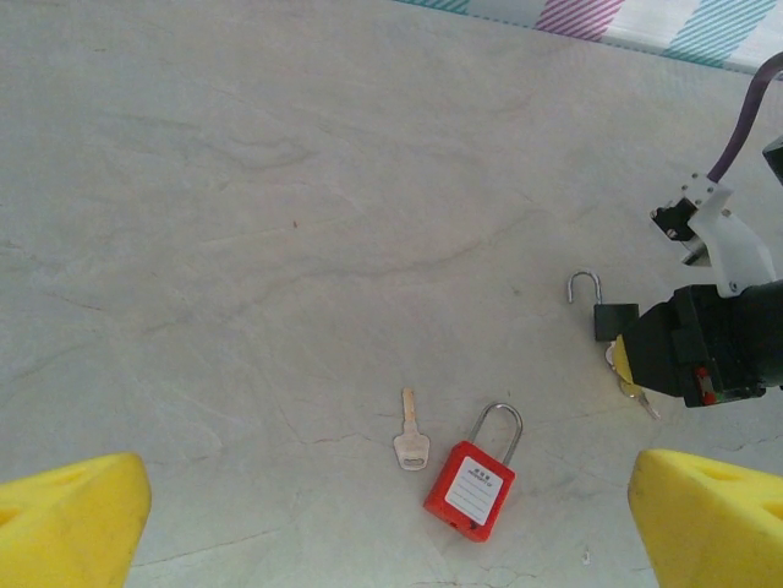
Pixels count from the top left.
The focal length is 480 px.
### A stop to keep the padlock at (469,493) from being dragged toward the gripper should go on which side of the padlock, left or right, in the camera's view?
A) left
B) right
A)

### Nudging the padlock sideways with fingers on its right side in the camera's view: away from the gripper or toward the gripper?
A) away from the gripper
B) toward the gripper
B)

